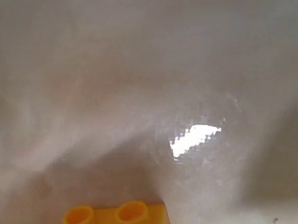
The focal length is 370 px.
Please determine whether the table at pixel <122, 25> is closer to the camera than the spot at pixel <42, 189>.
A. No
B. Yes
B. Yes
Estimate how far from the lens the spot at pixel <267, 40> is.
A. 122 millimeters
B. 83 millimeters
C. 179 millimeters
B. 83 millimeters
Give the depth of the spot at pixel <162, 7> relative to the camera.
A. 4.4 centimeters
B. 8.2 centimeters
B. 8.2 centimeters
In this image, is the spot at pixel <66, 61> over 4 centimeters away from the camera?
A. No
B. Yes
B. Yes
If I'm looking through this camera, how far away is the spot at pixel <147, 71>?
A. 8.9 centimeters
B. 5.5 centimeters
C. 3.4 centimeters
A. 8.9 centimeters
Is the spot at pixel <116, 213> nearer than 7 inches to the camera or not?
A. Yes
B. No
A. Yes
